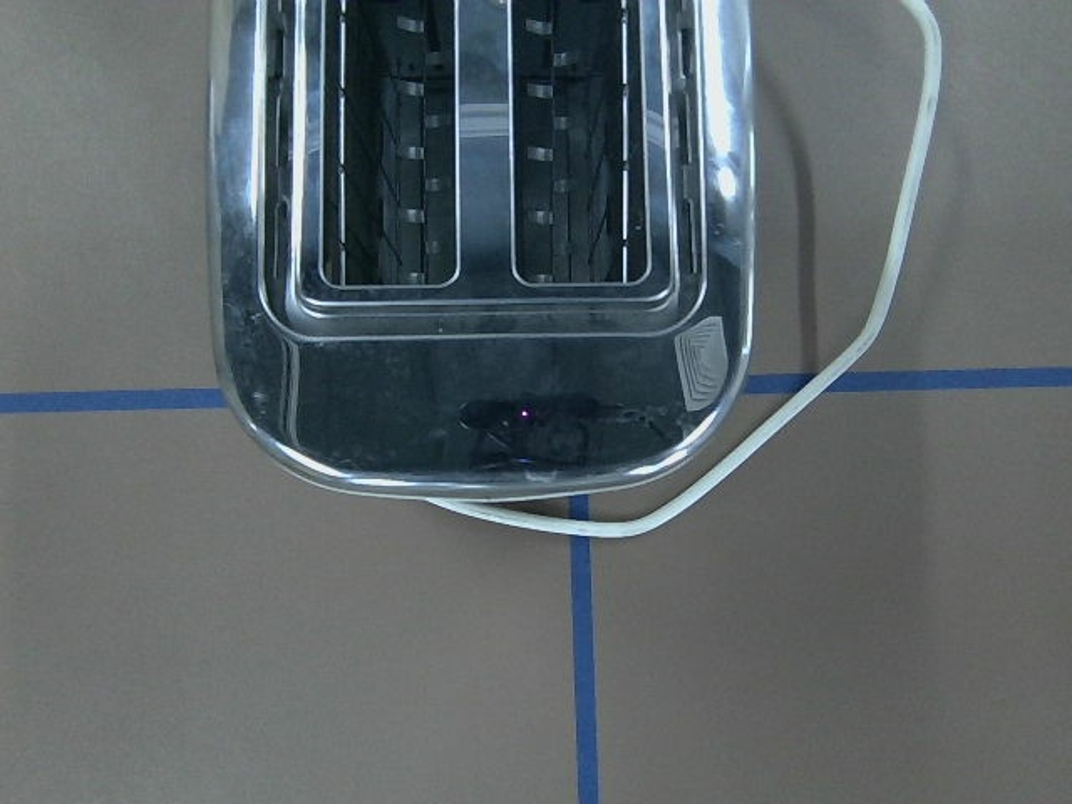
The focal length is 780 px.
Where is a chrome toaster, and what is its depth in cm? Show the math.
Position in the image: (476, 233)
Endpoints: (211, 251), (751, 251)
Size in pixels = 751 - 211 = 540 px
Physical size ≈ 15.1 cm
Depth = focal length × physical size / size in pixels = 780 × 15.1 / 540 = 21.8 cm
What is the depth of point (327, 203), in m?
0.222
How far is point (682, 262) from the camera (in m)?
0.219
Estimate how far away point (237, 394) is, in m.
0.213
